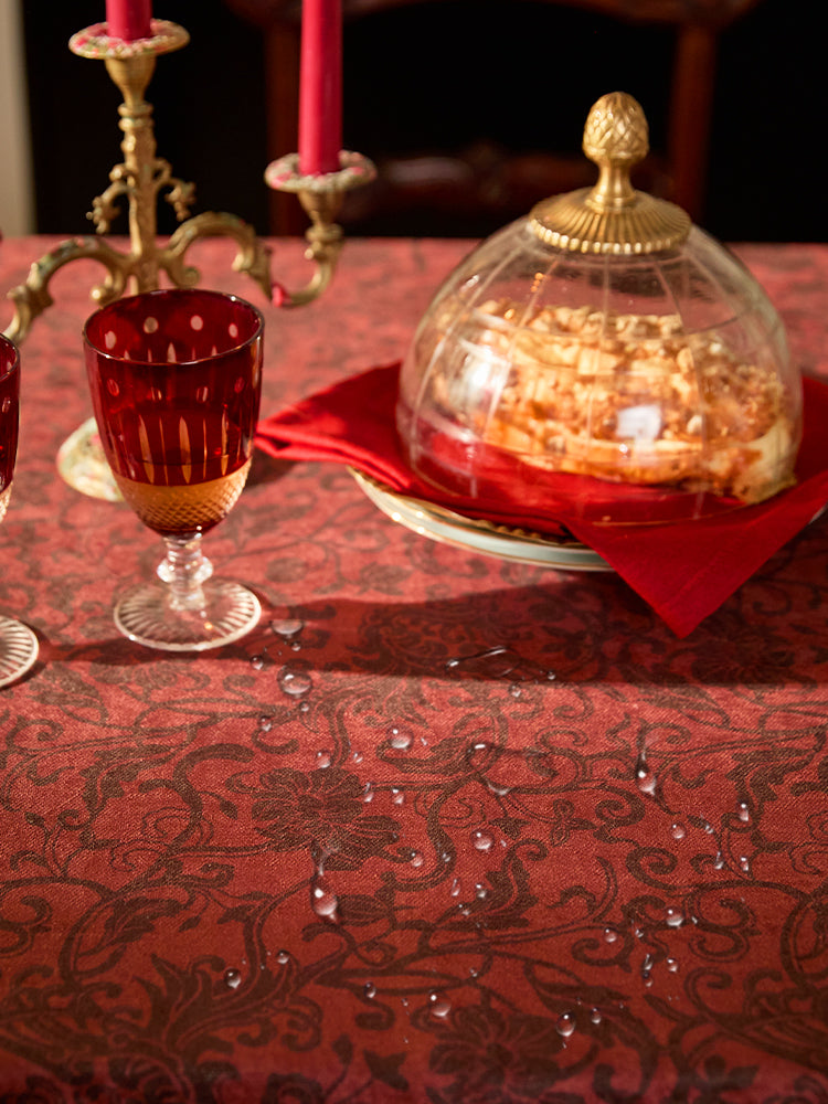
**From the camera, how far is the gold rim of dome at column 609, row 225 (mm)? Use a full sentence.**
The z-distance from the camera to the gold rim of dome at column 609, row 225 is 1037 millimetres.

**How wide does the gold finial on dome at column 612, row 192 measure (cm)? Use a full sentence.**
The width of the gold finial on dome at column 612, row 192 is 8.6 centimetres.

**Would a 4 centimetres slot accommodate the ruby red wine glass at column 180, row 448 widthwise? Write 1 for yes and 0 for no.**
0

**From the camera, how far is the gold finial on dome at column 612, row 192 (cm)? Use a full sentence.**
The gold finial on dome at column 612, row 192 is at a depth of 103.6 centimetres.

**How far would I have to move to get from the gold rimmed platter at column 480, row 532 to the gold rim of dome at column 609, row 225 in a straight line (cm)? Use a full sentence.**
The actual distance between the gold rimmed platter at column 480, row 532 and the gold rim of dome at column 609, row 225 is close to 17.8 centimetres.

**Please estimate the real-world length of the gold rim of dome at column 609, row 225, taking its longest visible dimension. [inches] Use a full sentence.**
A ruler laid along the gold rim of dome at column 609, row 225 would read about 3.3 inches.

